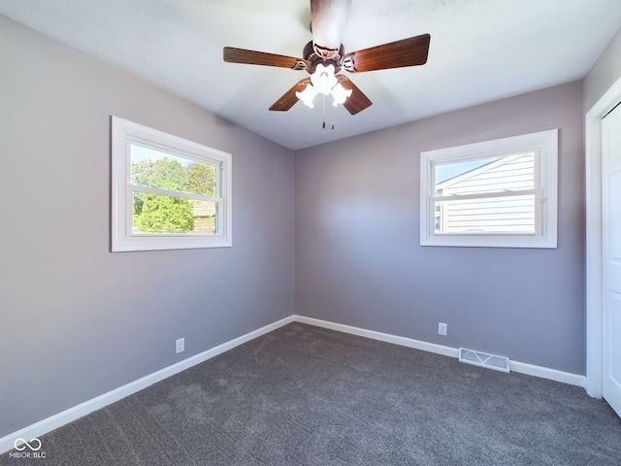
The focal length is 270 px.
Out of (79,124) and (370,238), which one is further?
(370,238)

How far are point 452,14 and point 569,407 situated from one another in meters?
2.69

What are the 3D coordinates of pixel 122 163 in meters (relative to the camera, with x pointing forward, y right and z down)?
(2.01, -1.41, -0.52)

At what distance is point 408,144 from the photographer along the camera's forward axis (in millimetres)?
2924

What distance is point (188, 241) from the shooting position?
8.16 ft

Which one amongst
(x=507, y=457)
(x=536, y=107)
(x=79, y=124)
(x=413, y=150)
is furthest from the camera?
(x=413, y=150)

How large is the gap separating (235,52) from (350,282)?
104 inches

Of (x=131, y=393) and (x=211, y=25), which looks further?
(x=131, y=393)

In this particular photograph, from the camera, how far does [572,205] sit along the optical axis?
2.16 meters

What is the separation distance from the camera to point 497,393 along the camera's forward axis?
6.72ft

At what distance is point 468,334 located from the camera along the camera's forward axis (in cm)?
259

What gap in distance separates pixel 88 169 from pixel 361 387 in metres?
2.59

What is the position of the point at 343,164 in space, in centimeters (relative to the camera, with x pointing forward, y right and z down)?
(339, 41, -87)

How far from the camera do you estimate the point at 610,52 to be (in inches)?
67.2

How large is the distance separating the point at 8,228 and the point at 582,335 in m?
4.05

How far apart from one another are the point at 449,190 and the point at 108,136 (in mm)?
3038

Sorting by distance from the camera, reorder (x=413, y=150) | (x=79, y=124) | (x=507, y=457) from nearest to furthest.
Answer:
(x=507, y=457)
(x=79, y=124)
(x=413, y=150)

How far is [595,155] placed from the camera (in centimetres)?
196

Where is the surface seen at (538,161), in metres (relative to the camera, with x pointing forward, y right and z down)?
(2.31, 1.98, -0.62)

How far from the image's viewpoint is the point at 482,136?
252cm

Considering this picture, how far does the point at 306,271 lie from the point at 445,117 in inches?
96.3

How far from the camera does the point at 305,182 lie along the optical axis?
371 cm

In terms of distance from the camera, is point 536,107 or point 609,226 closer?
point 609,226
